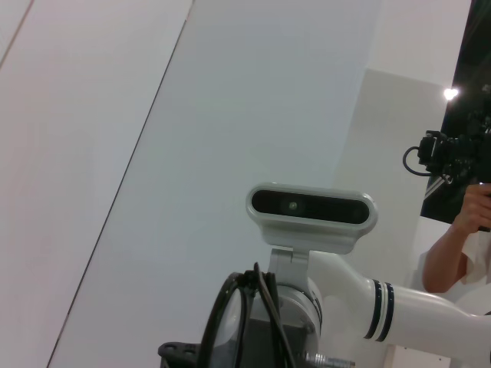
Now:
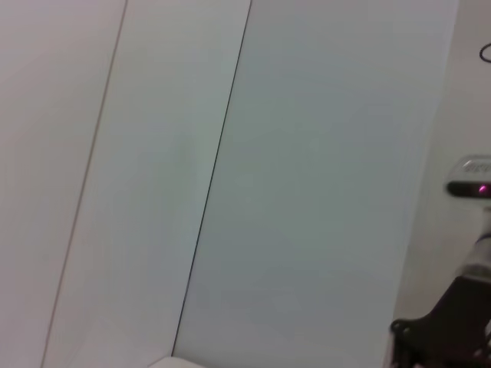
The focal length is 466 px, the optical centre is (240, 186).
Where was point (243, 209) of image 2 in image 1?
[139, 244]
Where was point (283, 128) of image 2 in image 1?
[191, 168]
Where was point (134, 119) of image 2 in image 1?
[25, 115]
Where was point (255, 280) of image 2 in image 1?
[141, 321]
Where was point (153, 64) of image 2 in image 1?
[56, 68]
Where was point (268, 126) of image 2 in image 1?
[177, 164]
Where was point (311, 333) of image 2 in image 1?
out of view
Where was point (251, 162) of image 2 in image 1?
[154, 197]
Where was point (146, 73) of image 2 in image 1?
[47, 74]
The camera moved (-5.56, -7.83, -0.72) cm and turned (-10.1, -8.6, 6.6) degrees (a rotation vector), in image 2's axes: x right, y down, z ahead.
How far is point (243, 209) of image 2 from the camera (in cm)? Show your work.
Match in image 1: (139, 244)
Lens distortion: small
Without the rotation = (139, 244) rotated by (10.1, 8.6, -6.6) degrees = (213, 168)
Disparity in y = 168 - 209 = -41 px
Pixels from centre = 168 - 186 = -18 px
Depth = (focal length · move down - pixels from centre · move ahead) / disparity = (466 · (-7.83) - (-18) · (-0.72)) / (-41) = (-3648.78 - 12.96) / (-41) = -3661.74 / (-41) = 89.3 cm
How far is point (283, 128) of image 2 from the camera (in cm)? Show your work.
Match in image 1: (191, 168)
Lens distortion: small
Without the rotation = (191, 168) rotated by (10.1, 8.6, -6.6) degrees = (254, 86)
Disparity in y = 86 - 128 = -42 px
Pixels from centre = 86 - 186 = -100 px
Depth = (focal length · move down - pixels from centre · move ahead) / disparity = (466 · (-7.83) - (-100) · (-0.72)) / (-42) = (-3648.78 - 72) / (-42) = -3720.78 / (-42) = 88.6 cm
